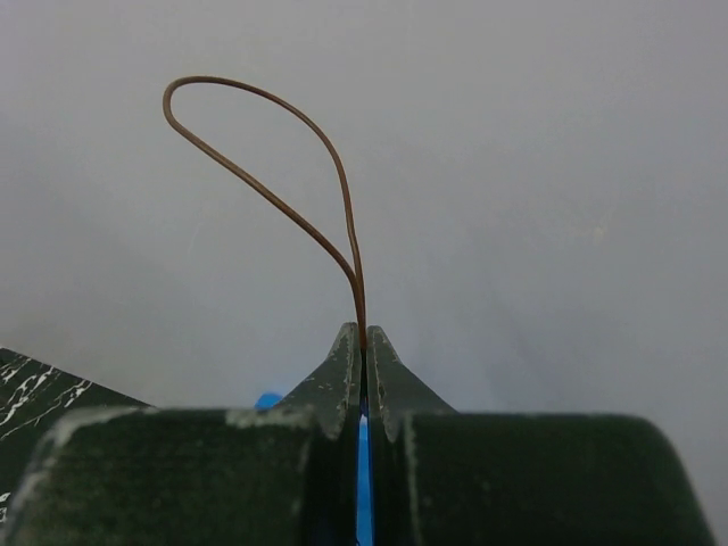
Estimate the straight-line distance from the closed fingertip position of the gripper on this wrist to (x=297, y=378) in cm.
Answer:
18.3

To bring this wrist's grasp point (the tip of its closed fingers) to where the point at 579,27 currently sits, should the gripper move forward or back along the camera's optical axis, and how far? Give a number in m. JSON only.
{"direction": "back", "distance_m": 0.021}

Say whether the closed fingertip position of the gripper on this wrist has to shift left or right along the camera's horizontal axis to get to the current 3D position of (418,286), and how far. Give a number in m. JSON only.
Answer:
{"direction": "right", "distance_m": 0.026}

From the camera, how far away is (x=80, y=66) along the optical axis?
21.6 cm

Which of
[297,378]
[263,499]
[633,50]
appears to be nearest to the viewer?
[263,499]

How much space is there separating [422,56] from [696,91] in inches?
3.26

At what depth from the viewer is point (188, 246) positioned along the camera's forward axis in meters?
0.27

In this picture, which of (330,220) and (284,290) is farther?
(284,290)

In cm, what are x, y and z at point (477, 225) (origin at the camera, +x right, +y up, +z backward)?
(4.5, 2.1, -18.3)

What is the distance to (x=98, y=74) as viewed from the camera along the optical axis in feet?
0.70

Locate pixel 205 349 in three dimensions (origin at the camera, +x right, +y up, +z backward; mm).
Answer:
(-128, -56, -349)

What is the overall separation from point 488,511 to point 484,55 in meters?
0.15

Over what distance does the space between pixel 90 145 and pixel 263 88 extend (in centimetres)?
13.2

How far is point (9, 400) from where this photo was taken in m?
0.52

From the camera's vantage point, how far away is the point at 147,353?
0.40 m

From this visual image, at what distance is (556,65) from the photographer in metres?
0.14

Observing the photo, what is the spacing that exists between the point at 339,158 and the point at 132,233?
0.17 meters

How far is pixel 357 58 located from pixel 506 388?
0.577ft

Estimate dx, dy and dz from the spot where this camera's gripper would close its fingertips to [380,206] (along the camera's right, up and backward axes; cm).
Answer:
(0.7, 5.1, -4.7)

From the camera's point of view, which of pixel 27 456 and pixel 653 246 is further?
pixel 27 456

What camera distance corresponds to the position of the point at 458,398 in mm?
257

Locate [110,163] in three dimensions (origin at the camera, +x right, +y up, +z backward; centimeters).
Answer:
(-14.7, 6.5, -25.1)

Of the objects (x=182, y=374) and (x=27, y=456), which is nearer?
(x=182, y=374)

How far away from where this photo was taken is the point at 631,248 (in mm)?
163

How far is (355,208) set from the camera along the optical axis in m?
0.20

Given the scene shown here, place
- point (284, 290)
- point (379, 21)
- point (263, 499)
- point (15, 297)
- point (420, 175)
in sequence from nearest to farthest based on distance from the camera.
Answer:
point (263, 499) → point (379, 21) → point (420, 175) → point (284, 290) → point (15, 297)

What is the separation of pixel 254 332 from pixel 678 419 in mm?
244
